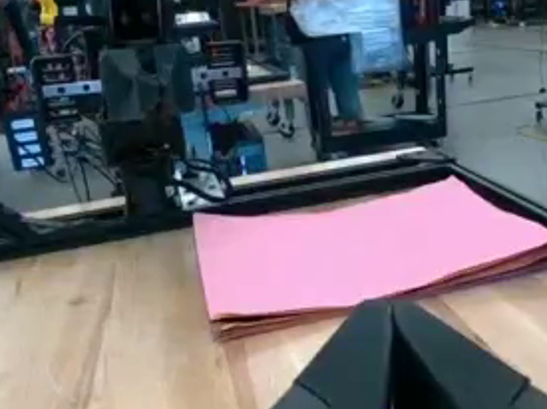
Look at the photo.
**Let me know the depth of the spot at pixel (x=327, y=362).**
About 8 centimeters from the camera.

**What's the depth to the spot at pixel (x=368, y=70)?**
Estimated at 367 centimeters.

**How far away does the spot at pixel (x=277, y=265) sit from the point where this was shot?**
61 centimeters.

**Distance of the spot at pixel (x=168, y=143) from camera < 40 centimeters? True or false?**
False

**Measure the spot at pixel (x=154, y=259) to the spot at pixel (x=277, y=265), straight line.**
Best guess: 15 centimeters.

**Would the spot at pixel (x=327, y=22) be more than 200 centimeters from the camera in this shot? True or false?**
True

